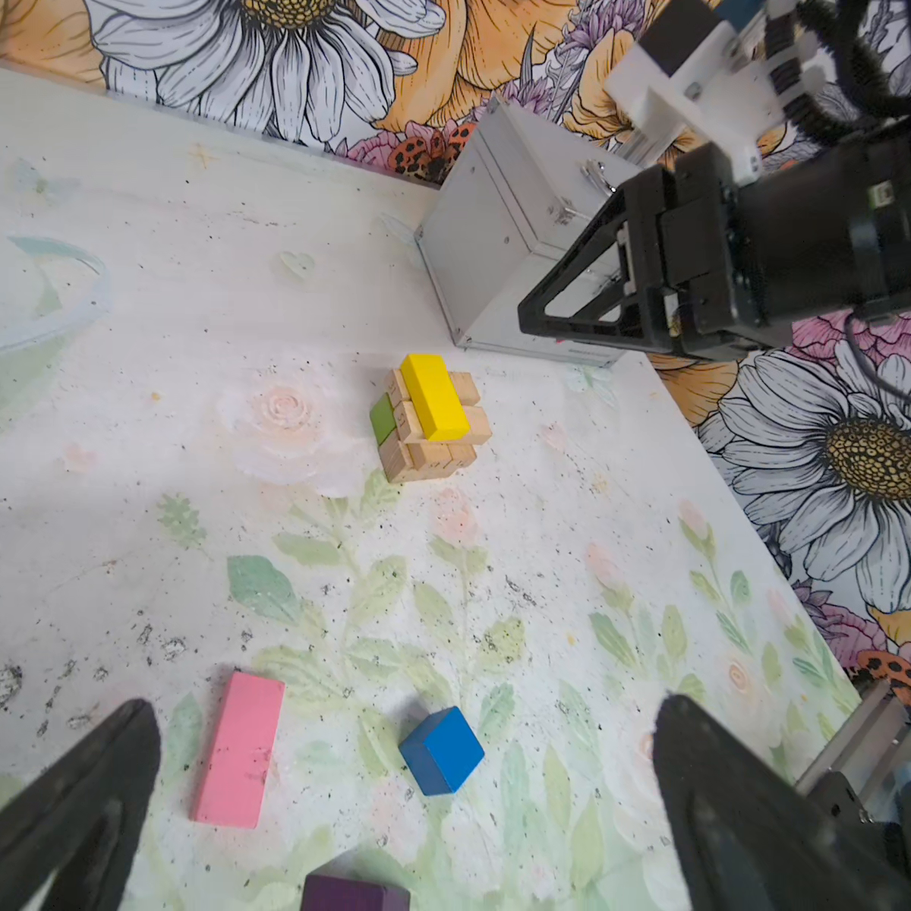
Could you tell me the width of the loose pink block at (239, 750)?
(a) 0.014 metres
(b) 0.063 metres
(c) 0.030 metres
c
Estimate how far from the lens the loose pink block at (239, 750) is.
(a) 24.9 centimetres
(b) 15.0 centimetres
a
